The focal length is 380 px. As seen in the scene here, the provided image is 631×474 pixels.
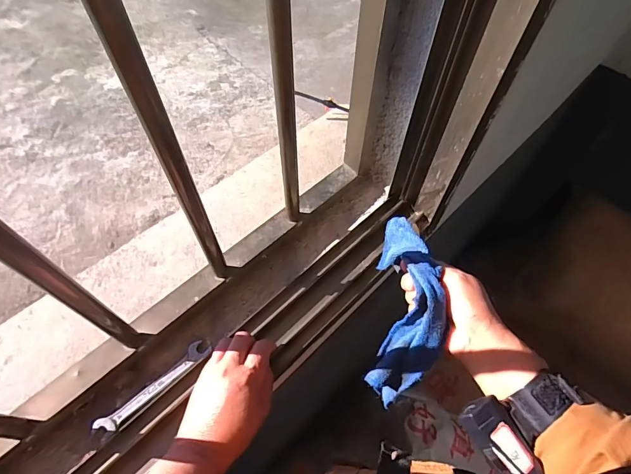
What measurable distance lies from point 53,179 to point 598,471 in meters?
2.728

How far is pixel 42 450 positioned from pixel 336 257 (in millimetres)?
370

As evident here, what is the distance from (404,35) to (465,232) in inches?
39.38

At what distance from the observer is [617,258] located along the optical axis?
1.000 m

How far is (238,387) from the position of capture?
1.193 feet

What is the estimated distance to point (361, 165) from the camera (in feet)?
1.875

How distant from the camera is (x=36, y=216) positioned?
7.416 ft

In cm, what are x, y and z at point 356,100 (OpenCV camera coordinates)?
(5.4, -17.3, 48.0)

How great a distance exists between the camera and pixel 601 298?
0.993 metres

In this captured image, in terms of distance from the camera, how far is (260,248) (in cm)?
51.4

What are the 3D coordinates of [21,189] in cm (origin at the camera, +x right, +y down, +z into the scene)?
(-165.6, -26.9, 233.5)

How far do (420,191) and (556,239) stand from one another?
84.3cm

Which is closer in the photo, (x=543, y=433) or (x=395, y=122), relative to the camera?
(x=543, y=433)

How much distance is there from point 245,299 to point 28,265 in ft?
0.842

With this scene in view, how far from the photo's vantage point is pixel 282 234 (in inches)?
20.70

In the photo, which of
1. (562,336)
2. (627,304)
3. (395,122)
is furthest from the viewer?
(562,336)

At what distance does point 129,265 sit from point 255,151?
1.164 m

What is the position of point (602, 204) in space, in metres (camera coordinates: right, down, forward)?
(0.842, -0.095, 1.032)

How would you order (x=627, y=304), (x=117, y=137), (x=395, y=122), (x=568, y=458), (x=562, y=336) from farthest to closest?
(x=117, y=137) → (x=562, y=336) → (x=627, y=304) → (x=395, y=122) → (x=568, y=458)

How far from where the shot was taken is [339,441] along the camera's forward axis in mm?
1120

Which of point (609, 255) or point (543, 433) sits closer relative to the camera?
point (543, 433)

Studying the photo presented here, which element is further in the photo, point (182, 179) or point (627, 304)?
point (627, 304)

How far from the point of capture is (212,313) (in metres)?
0.497
